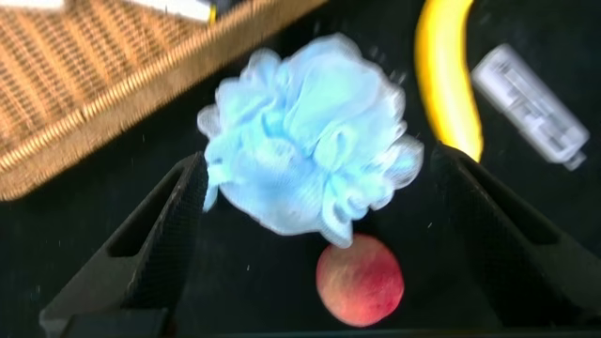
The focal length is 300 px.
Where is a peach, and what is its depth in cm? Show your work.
Location: (360, 277)
Opposite edges: (322, 299), (396, 262)
Span in pixels = sqrt((396 - 322)^2 + (299 - 262)^2) = 83 px
Physical span ≈ 6.3 cm
Depth = focal length * physical span / span in pixels = 300 * 6.3 / 83 = 22.8 cm
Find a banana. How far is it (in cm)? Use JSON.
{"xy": [441, 65], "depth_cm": 25.4}
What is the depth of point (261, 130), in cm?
17.8
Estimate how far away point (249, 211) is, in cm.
19.9
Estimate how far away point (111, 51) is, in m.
0.251
